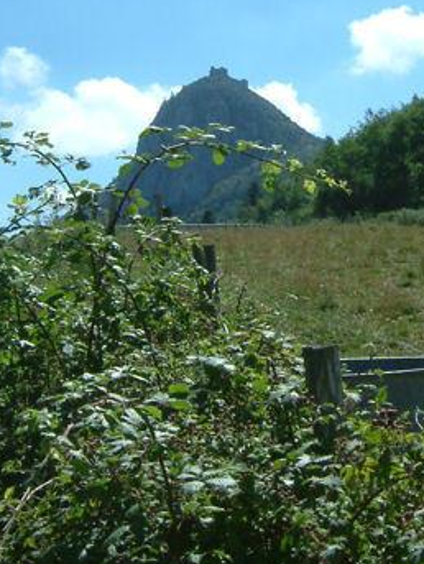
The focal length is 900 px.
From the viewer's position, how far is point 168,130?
423 cm

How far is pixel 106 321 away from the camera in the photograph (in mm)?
4163

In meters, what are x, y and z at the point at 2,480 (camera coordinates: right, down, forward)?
(-0.83, 0.79, 3.67)

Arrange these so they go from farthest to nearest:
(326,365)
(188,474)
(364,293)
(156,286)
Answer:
(364,293) → (156,286) → (326,365) → (188,474)

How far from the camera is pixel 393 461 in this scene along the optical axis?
289cm

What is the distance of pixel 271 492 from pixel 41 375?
6.02 feet

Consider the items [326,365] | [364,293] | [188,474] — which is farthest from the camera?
[364,293]

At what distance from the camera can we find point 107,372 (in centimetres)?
293

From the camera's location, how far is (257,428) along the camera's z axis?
128 inches

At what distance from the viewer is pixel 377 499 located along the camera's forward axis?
2.81m

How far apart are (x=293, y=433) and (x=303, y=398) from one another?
0.15 meters

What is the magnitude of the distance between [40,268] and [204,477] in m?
2.34

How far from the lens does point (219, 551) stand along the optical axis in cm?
257

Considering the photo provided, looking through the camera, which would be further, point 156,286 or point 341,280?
point 341,280

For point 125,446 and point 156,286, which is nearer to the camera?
point 125,446

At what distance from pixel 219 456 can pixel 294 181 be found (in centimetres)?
243

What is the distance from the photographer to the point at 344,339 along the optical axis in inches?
483

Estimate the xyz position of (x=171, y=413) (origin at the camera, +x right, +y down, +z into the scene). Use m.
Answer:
(-0.14, 0.46, 3.19)

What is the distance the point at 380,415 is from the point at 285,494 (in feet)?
2.36

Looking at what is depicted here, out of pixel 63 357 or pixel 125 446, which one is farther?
pixel 63 357

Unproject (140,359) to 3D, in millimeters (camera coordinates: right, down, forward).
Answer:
(-294, 318, 3761)

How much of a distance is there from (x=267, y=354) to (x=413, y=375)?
6.94 ft

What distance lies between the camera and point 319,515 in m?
2.64
